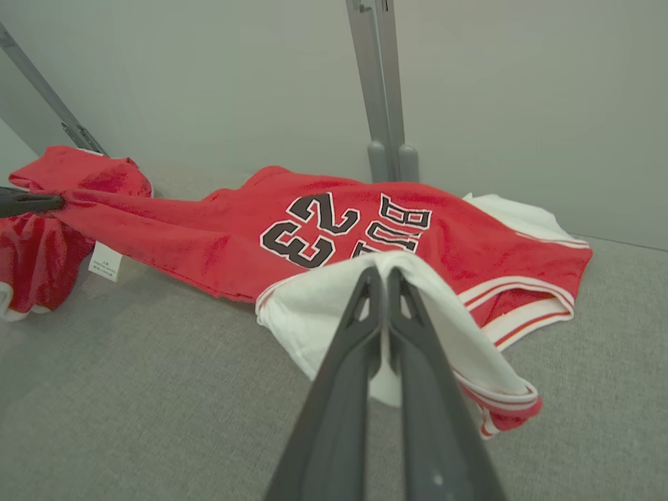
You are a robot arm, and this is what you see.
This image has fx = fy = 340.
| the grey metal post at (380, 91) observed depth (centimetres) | 61.4 |
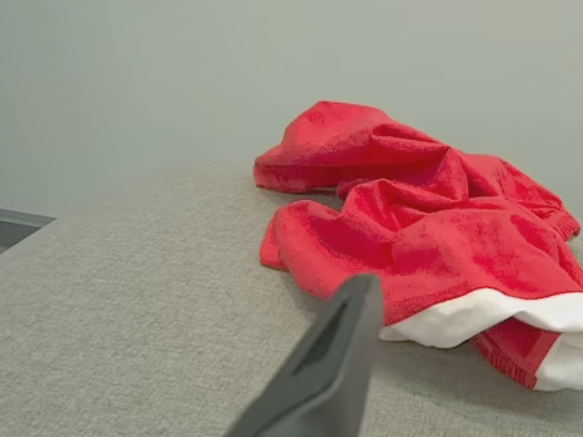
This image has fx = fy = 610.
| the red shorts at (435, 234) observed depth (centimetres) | 29.7 |
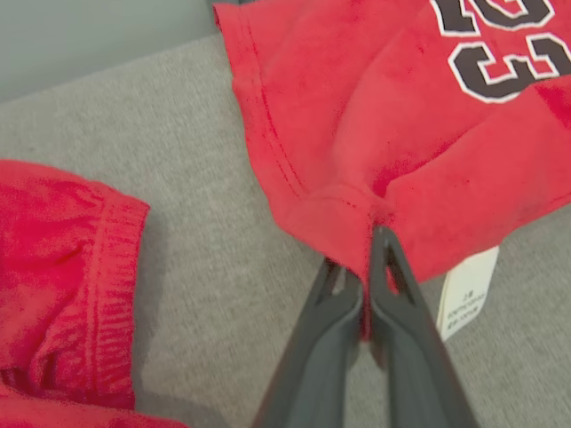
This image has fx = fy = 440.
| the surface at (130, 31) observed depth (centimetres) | 58.5 |
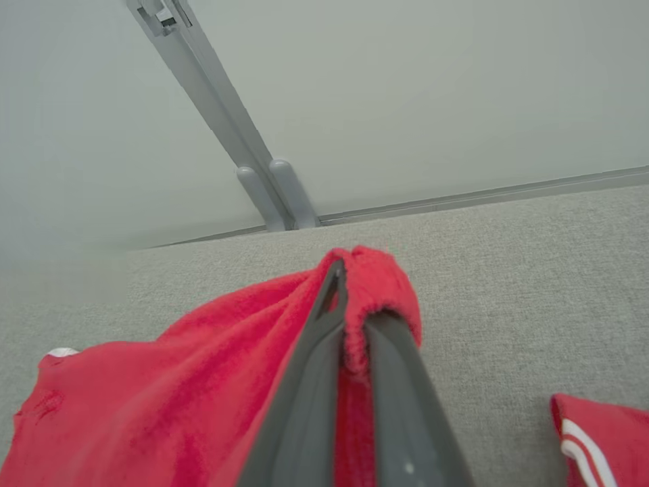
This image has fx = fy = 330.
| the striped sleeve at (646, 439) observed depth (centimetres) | 12.8 |
